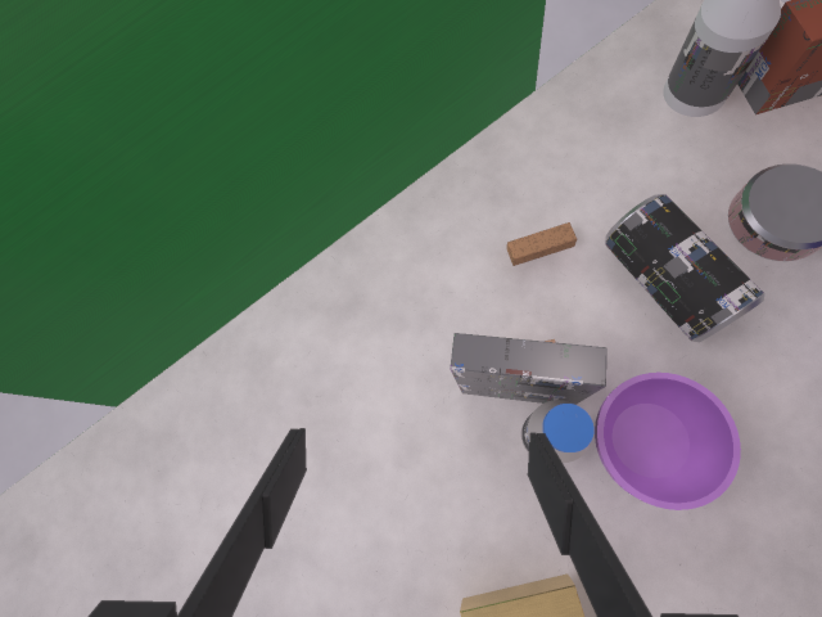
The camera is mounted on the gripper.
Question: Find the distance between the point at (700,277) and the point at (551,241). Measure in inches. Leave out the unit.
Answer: 5

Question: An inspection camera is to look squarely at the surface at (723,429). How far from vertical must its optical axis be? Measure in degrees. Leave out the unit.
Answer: 83

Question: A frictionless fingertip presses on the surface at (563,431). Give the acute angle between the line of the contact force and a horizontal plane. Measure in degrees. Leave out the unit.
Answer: 90

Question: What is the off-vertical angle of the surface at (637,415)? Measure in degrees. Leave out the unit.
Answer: 90

